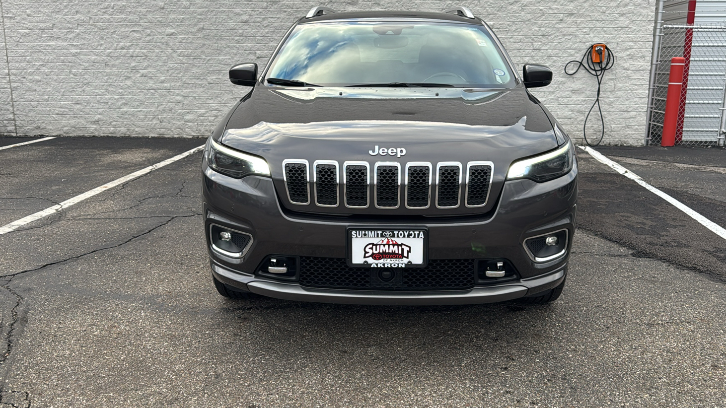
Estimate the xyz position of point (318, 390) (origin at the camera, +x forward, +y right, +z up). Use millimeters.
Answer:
(2502, -189, -789)

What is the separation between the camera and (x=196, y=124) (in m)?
9.95

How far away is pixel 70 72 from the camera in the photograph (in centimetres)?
997

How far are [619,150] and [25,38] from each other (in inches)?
388

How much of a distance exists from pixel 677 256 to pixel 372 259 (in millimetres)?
2768

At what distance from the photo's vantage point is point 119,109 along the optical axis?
1002 centimetres

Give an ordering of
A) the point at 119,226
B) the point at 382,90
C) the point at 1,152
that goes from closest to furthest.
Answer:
1. the point at 382,90
2. the point at 119,226
3. the point at 1,152

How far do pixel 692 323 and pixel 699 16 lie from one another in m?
8.49

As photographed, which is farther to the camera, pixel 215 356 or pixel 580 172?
pixel 580 172

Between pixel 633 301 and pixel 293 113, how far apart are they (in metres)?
2.23

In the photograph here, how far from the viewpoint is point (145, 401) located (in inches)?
95.9

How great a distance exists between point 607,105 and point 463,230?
25.9 feet

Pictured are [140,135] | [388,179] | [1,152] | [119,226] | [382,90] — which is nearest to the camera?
[388,179]

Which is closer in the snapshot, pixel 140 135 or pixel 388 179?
pixel 388 179

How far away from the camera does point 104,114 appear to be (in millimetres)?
10062

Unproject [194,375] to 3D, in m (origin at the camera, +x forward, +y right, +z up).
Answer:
(2.63, -0.74, -0.76)

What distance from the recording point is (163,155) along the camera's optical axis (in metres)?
8.29

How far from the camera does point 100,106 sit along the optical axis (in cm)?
1003

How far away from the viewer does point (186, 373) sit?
8.69ft

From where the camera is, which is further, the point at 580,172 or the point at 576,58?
the point at 576,58

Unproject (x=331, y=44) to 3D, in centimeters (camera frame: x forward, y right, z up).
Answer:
(404, -21, 109)

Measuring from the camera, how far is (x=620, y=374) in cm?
261

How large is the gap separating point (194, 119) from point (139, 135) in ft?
3.35
